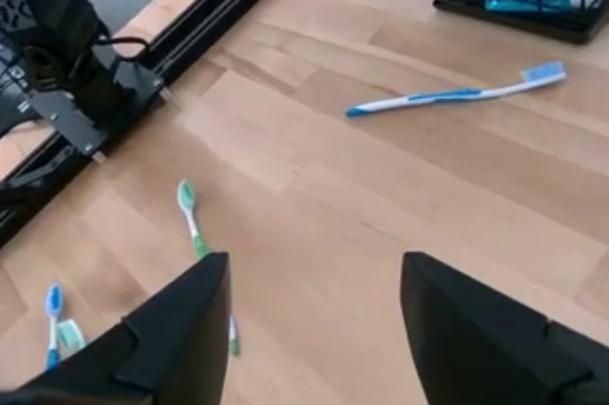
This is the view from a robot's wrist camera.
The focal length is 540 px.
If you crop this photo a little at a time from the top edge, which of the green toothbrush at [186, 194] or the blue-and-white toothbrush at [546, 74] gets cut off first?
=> the blue-and-white toothbrush
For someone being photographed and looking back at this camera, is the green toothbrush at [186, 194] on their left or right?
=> right
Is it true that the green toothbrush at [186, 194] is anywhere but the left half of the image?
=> no
